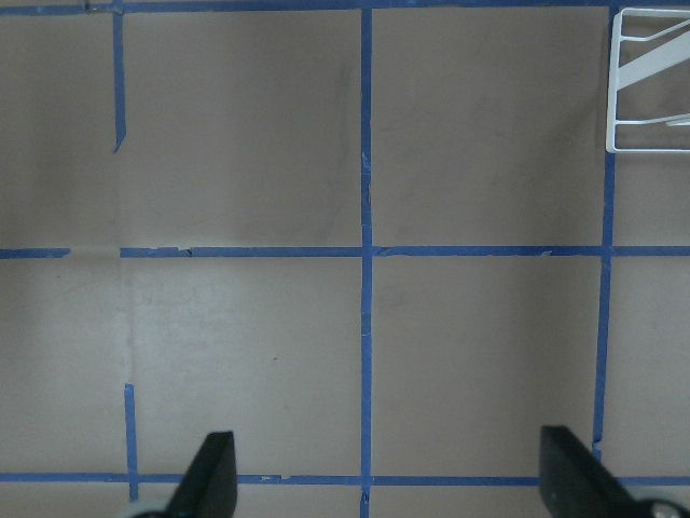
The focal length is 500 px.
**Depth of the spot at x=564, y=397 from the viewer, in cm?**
51.1 cm from the camera.

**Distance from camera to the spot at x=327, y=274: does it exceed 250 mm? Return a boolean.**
True

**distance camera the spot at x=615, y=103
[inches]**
I'd estimate 18.6 in.

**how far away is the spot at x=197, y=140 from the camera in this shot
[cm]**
49.7 cm or so.

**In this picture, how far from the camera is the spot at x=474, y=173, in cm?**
Approximately 49.3 cm.

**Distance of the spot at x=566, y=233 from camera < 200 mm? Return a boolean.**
False

